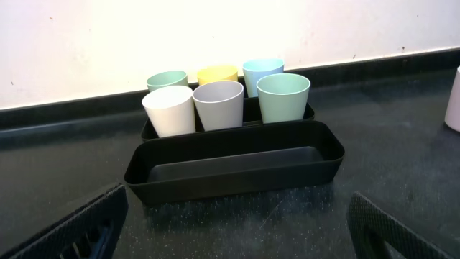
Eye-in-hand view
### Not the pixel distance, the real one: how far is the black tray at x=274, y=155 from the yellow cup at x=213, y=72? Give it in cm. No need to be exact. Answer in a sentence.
A string stretched from the black tray at x=274, y=155 to the yellow cup at x=213, y=72 would measure 20 cm.

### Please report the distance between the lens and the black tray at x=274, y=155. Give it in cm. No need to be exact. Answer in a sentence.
The black tray at x=274, y=155 appears at a camera distance of 34 cm.

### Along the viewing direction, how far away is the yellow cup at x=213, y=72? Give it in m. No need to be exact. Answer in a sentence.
Looking through the camera, the yellow cup at x=213, y=72 is about 0.44 m away.

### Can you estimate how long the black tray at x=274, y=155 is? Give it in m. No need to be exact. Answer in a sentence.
The physical length of the black tray at x=274, y=155 comes to roughly 0.26 m.

